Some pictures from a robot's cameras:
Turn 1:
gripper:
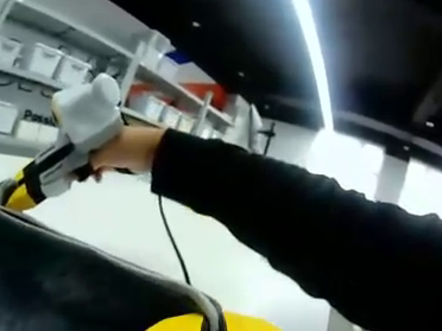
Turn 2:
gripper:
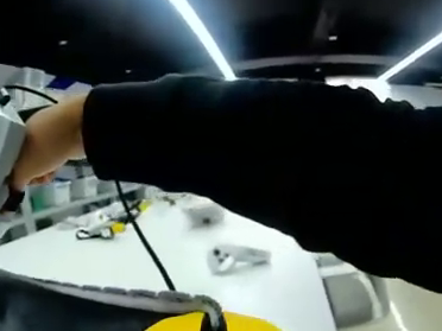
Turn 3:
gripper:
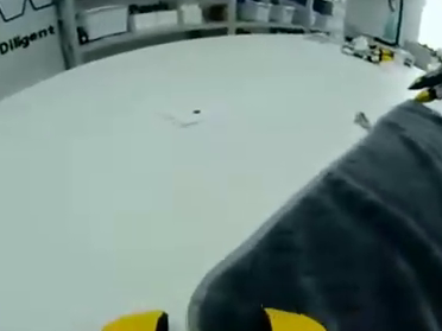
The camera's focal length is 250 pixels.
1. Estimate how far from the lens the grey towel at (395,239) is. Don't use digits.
Sixteen centimetres.
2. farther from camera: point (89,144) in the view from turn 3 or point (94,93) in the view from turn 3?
Point (94,93) in the view from turn 3.
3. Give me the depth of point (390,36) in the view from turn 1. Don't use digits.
Two hundred twelve centimetres.
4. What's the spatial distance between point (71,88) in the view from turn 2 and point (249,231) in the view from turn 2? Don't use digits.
Three hundred ninety-four centimetres.
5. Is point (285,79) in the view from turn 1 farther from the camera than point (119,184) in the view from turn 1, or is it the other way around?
Point (285,79) in the view from turn 1.
